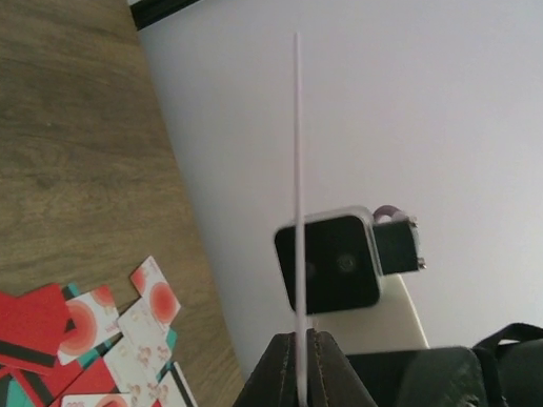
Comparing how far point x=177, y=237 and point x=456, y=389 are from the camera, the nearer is point x=456, y=389.
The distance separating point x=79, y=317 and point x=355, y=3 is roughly 56.0 centimeters.
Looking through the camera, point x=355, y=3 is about 61.7 centimeters away.
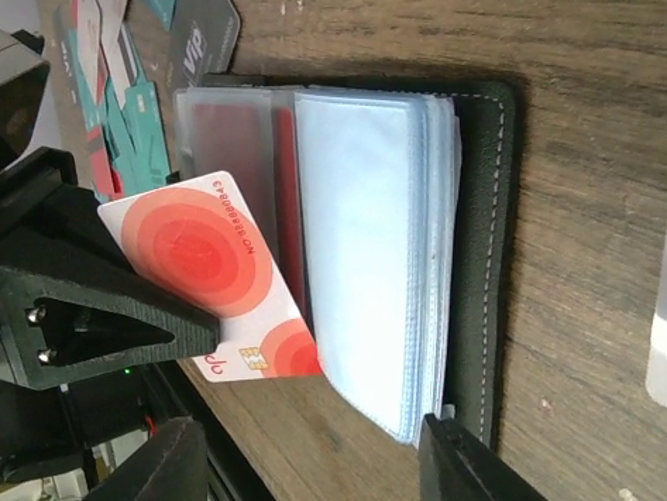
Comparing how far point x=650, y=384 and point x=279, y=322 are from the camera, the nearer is point x=650, y=384.
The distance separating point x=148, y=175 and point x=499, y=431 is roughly 27.4 centimeters.
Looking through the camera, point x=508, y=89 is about 11.8 centimeters away.
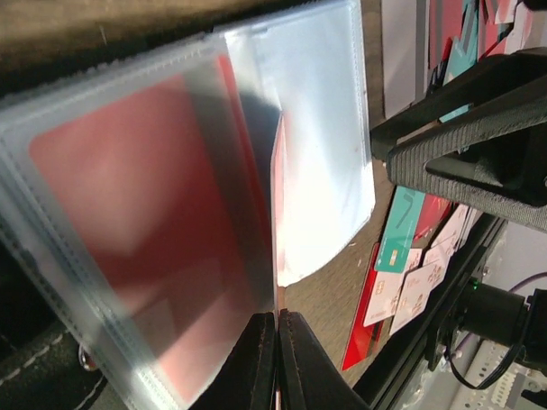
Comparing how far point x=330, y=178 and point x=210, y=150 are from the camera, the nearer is point x=210, y=150.
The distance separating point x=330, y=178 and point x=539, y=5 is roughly 12.4 centimeters.
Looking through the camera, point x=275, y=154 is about 10.9 centimeters away.
